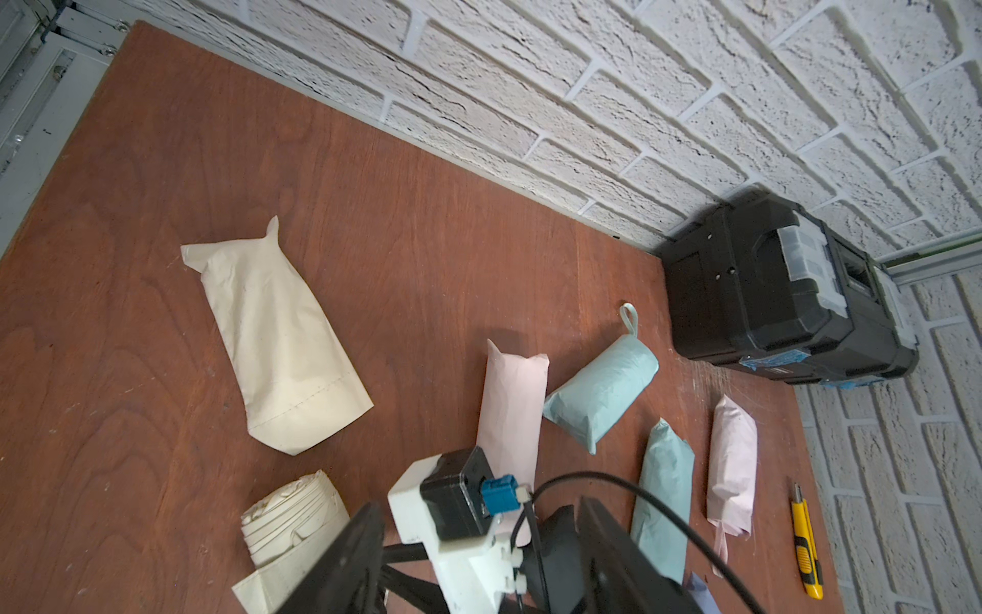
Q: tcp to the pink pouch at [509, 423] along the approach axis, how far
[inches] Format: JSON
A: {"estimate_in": 7.5}
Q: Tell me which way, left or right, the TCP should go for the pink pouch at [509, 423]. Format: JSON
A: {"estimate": "right"}
